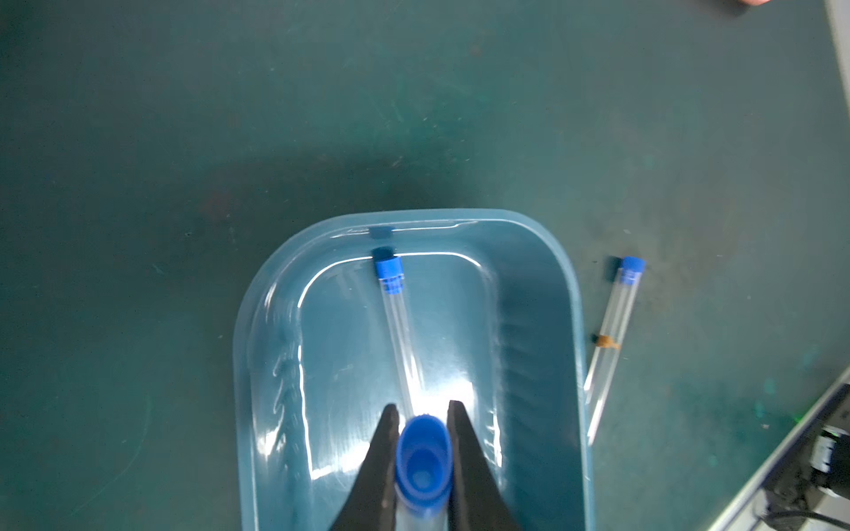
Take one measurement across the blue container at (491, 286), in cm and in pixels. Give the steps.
Actual span ≈ 16.4 cm
Edges: (234, 377), (584, 368)
Apparent span = sqrt((584 - 234)^2 + (377 - 368)^2) = 350 px
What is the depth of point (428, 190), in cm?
20.1
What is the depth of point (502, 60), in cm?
22.1
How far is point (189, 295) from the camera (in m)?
0.159
